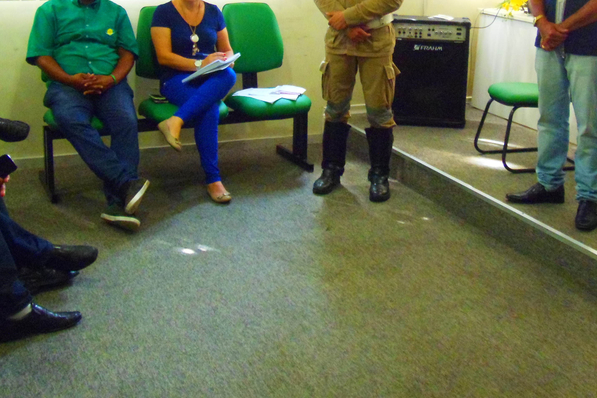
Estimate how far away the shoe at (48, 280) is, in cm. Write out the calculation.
Edges: (19, 275), (78, 274)
Actual size parallel to the image plane ≈ 25.5 cm
Size in the image = √((78 - 19)² + (275 - 274)²) = 59 px
Focal length ≈ 770 px
Depth = focal length · actual size / size in the image = 770 · 25.5 / 59 = 332.8 cm
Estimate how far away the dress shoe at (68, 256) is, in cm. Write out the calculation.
Edges: (47, 258), (96, 257)
Actual size parallel to the image plane ≈ 21.3 cm
Size in the image = √((96 - 47)² + (258 - 257)²) = 49 px
Depth = focal length · actual size / size in the image = 770 · 21.3 / 49 = 334.7 cm
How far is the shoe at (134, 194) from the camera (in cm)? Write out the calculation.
Edges: (143, 178), (125, 212)
Actual size parallel to the image plane ≈ 20.6 cm
Size in the image = √((143 - 125)² + (212 - 178)²) = 38 px
Depth = focal length · actual size / size in the image = 770 · 20.6 / 38 = 417.4 cm
